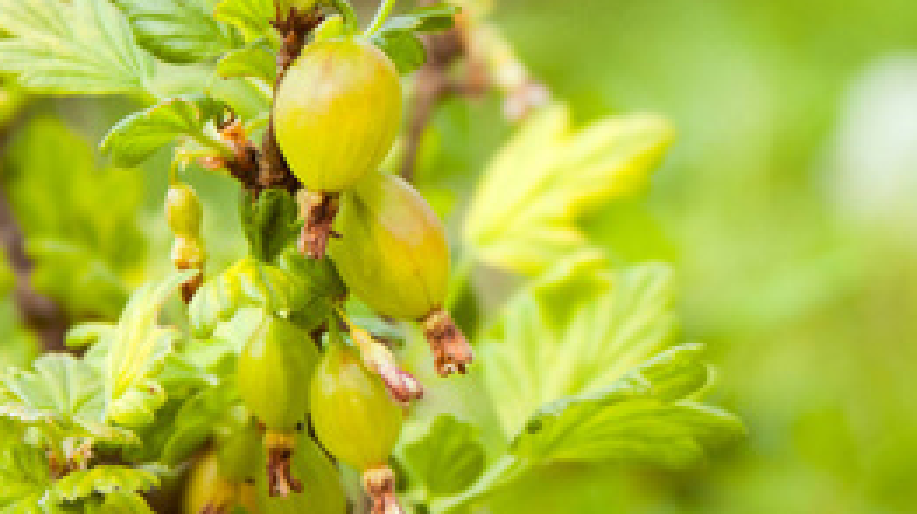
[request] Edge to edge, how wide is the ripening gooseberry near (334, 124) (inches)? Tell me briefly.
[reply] 0.5in, roughly.
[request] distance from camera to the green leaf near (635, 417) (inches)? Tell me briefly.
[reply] Somewhere near 9.9in.
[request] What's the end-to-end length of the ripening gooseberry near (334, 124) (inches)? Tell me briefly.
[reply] Somewhere around 0.9in.
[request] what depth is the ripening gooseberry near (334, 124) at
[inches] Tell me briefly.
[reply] Depth: 8.8in.
